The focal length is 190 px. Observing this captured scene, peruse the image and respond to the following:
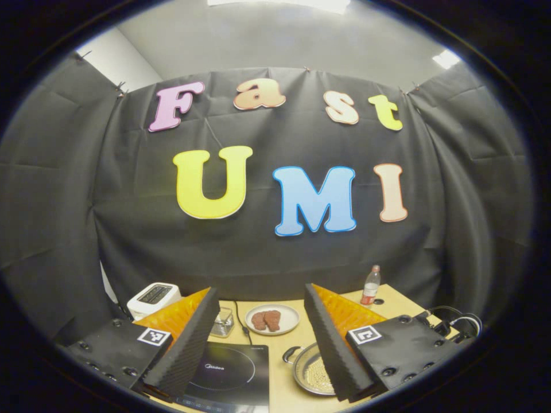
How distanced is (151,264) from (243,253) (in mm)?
468

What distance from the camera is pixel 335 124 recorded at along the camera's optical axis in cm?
81.5

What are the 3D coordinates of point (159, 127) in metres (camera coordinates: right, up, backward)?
(-0.599, 0.483, -0.745)

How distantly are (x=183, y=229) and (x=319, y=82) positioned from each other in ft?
3.785

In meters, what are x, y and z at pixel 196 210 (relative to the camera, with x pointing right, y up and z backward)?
(-0.334, -0.021, -0.728)

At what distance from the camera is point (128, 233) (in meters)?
0.681

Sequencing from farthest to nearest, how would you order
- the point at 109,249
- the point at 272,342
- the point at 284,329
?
the point at 109,249 > the point at 284,329 > the point at 272,342

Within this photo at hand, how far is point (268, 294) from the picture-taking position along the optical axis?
2.476 feet

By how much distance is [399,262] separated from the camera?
79.9 cm

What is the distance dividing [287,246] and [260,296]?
0.981 ft

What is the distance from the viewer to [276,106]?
0.797 meters

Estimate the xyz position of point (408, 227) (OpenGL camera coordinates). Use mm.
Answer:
(738, -125, -806)

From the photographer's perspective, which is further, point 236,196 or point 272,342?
point 236,196

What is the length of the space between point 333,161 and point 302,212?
31.2cm

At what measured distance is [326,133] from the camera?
808mm

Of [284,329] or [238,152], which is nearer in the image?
[284,329]

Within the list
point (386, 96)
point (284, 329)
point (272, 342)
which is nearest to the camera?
point (272, 342)

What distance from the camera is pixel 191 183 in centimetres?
73.3

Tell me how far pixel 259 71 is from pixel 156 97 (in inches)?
25.40

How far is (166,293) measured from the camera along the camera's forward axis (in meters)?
0.509

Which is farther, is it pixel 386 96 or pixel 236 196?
pixel 386 96

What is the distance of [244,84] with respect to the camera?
0.792 m

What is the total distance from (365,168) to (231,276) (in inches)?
33.36
